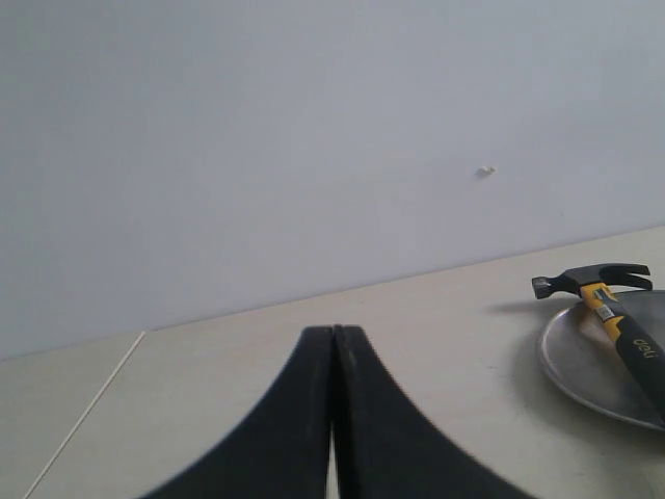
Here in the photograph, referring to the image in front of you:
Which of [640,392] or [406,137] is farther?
[406,137]

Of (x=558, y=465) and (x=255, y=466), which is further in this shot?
(x=558, y=465)

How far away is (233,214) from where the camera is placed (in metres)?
0.675

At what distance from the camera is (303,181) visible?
0.658 m

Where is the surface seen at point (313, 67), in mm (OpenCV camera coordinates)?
(-21, -188, 606)

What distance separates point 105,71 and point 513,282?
0.550 m

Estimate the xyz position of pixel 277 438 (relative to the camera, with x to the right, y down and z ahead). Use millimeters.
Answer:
(-7, 30, 72)

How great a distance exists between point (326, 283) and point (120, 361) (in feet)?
0.951

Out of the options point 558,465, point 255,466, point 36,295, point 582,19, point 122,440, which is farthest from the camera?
point 36,295

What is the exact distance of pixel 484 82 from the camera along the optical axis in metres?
0.612

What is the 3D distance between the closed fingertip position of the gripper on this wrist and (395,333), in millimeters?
471

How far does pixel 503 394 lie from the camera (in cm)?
44.3

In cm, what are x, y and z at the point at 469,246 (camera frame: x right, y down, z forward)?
(18.6, 2.8, 68.9)

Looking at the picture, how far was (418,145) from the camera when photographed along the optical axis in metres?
0.642

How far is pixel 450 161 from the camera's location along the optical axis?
650 millimetres

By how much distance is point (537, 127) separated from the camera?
633mm

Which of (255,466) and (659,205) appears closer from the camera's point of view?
(255,466)

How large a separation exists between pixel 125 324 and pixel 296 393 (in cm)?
72.4

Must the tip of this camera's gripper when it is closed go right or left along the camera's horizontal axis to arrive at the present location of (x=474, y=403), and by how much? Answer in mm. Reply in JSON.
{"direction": "right", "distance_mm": 121}

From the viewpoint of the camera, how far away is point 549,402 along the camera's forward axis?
0.421 metres

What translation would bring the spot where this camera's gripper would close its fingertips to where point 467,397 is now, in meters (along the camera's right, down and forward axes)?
(0.117, 0.118, 0.330)

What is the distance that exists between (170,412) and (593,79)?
0.606 m

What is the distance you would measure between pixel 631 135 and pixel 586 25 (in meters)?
0.147

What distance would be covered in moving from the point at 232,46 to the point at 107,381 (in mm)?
432

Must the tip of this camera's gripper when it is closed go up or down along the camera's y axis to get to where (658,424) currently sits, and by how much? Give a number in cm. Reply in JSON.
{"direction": "down", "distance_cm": 10.4}

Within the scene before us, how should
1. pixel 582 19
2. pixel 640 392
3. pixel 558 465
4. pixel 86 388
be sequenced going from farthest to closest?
pixel 86 388 → pixel 582 19 → pixel 640 392 → pixel 558 465

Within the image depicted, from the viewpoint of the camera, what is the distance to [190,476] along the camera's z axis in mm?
62
